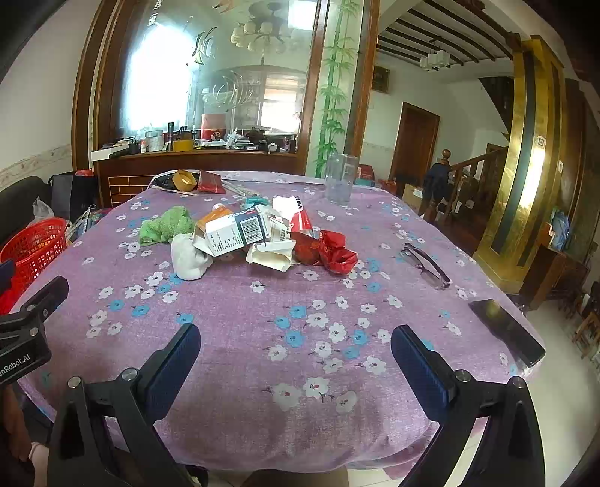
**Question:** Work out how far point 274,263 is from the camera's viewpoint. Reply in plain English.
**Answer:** Around 28.4 centimeters.

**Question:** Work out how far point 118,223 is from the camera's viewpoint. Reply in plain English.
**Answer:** Around 39.7 centimeters.

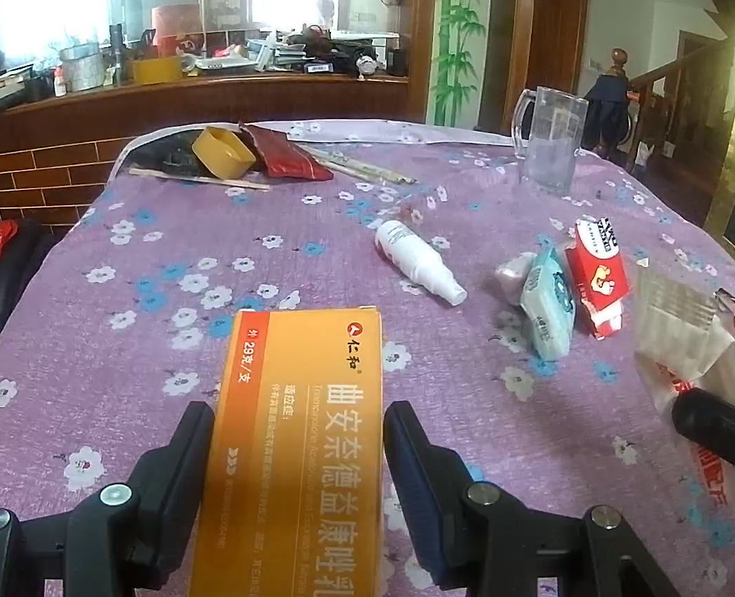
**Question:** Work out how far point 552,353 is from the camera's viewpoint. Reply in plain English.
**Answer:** Around 27.0 centimeters.

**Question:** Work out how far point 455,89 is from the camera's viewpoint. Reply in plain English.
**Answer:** Around 103.6 centimeters.

